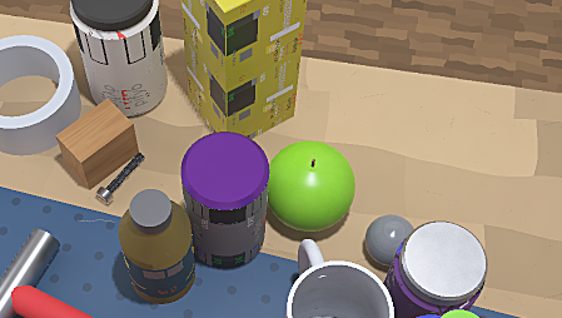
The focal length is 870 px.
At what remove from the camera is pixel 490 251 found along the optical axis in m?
0.758

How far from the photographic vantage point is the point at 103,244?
742mm

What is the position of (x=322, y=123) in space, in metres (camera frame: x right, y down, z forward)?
(0.038, -0.033, 0.811)

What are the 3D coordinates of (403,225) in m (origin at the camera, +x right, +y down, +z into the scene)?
(0.099, 0.054, 0.720)

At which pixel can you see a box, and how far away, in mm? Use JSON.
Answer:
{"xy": [243, 25], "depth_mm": 642}

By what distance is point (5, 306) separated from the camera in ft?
2.251

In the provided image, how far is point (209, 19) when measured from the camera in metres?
0.651

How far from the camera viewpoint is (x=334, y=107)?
821 millimetres

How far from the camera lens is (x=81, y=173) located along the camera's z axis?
2.449ft

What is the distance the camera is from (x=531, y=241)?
0.764 m

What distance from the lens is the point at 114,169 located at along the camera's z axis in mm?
774
